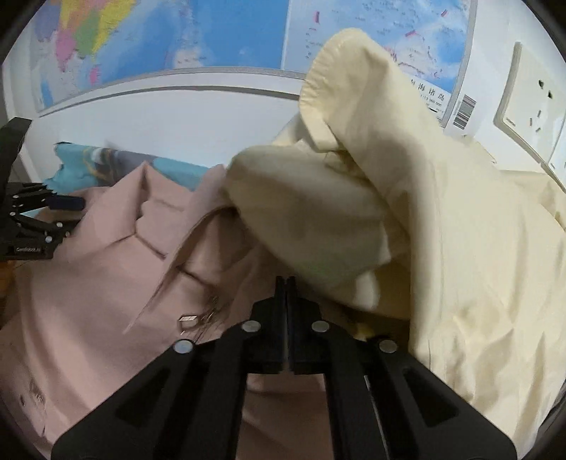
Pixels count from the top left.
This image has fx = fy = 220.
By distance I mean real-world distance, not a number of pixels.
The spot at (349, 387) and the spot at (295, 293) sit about 0.057 m from each other.
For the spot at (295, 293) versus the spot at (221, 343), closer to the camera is the spot at (221, 343).
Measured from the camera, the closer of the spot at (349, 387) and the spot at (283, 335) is the spot at (349, 387).
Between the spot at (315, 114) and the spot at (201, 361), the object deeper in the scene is the spot at (315, 114).
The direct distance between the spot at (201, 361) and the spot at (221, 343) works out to 0.011 m.
